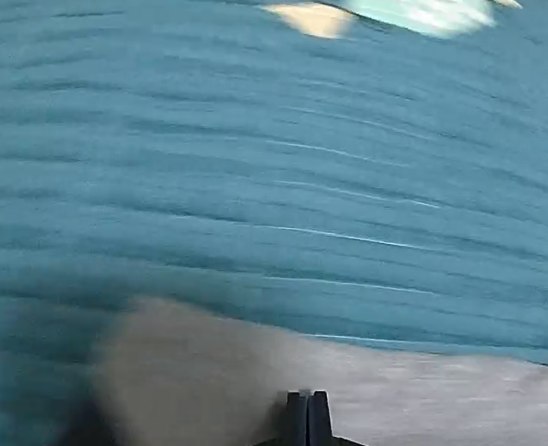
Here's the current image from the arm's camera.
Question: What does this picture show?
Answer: A blurry close-up shows a rippled teal surface with pale shapes at the top edge, a greyish area along the bottom and dark gripper tips at the bottom edge.

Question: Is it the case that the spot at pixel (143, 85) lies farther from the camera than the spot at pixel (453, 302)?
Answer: Yes

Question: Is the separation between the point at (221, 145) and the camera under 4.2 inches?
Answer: No

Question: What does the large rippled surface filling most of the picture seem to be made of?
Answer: It seems to be made of fabric.

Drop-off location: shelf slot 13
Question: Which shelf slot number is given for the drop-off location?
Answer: The drop-off location is shelf slot 13.

